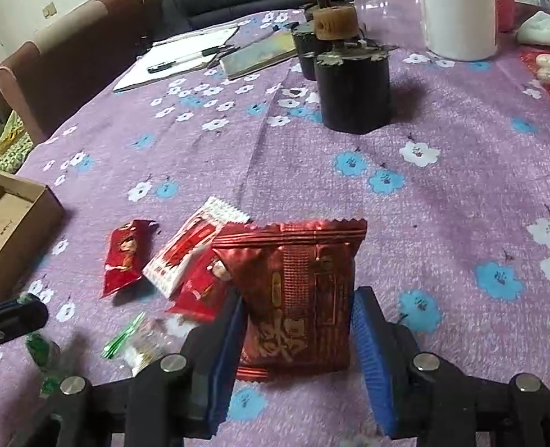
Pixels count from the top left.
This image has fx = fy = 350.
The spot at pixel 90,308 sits 21.3cm from the camera.
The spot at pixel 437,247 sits 17.0cm from the camera.
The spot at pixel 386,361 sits 7.6cm from the camera.
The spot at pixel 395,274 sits 17.0cm from the camera.
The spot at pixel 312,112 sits 28.3cm from the camera.
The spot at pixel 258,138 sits 27.5cm from the camera.
